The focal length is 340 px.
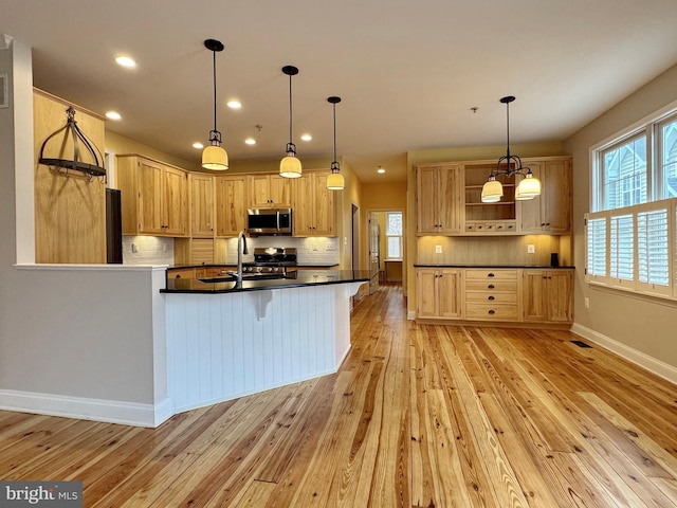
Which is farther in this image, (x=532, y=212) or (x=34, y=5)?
(x=532, y=212)

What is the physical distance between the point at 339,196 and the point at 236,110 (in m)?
2.25

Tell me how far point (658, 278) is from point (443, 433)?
253 cm

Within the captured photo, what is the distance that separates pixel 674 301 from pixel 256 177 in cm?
528

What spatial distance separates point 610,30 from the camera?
237 centimetres

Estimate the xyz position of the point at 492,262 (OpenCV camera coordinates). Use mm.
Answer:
(2354, 138, 5180)

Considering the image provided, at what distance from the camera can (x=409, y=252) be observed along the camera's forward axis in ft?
18.5

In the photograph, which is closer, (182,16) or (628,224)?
(182,16)

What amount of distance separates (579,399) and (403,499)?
5.83 ft

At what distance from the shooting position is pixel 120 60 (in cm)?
275

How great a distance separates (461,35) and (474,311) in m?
3.51

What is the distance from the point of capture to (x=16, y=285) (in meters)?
2.38

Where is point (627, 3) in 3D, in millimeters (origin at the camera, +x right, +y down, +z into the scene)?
(1799, -1556, 2105)

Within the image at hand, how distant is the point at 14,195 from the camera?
2377mm

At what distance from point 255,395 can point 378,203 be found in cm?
633

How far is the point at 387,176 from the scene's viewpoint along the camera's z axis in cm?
748

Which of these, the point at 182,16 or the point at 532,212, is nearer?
the point at 182,16

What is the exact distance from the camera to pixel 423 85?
125 inches

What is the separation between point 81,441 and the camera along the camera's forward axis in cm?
198

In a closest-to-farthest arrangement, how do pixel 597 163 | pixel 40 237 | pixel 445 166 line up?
pixel 40 237 < pixel 597 163 < pixel 445 166

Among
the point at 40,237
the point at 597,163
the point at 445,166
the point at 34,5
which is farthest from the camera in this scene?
the point at 445,166

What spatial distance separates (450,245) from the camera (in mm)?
5309

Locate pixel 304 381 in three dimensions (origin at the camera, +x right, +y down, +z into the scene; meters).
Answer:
(-0.29, 1.07, 2.86)
